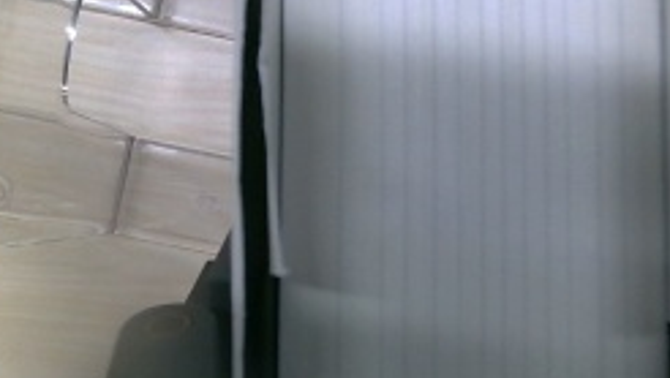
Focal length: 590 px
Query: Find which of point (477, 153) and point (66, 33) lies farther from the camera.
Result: point (66, 33)
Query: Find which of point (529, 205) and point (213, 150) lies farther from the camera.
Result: point (213, 150)
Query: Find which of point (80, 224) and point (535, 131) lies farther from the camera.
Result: point (80, 224)
